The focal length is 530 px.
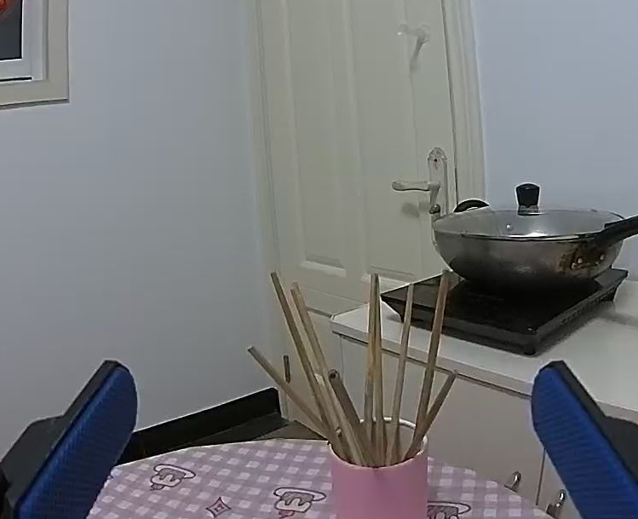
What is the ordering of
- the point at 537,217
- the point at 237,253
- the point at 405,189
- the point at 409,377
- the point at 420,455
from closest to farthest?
the point at 420,455
the point at 409,377
the point at 537,217
the point at 405,189
the point at 237,253

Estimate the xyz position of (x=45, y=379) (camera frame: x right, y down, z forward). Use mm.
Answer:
(-901, 409, 1545)

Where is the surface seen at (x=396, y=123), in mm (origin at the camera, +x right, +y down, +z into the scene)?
(200, -348, 1318)

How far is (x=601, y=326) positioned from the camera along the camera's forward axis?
68.4 centimetres

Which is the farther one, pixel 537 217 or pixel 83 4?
pixel 83 4

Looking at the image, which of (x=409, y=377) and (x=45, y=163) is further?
(x=45, y=163)

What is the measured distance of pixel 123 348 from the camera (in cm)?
170.3

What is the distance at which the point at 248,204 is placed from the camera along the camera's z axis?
1.916 meters

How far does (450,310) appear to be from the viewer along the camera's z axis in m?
0.723

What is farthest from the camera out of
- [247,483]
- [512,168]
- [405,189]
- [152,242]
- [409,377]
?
[152,242]

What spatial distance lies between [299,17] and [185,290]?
1.002 m

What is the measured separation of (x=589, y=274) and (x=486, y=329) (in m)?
0.178

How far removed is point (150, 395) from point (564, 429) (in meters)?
1.855

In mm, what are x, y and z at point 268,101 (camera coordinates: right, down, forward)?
(-178, -549, 1780)

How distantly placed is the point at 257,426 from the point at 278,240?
0.738m

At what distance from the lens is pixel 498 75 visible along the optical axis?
1.039 m

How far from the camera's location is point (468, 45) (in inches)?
42.36

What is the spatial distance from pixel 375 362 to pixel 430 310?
29.4cm

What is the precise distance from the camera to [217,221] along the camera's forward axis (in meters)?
1.850

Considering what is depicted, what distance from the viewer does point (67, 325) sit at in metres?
1.579

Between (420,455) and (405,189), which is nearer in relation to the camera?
(420,455)

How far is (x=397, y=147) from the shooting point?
132.7 centimetres

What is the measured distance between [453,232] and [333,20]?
3.121 feet
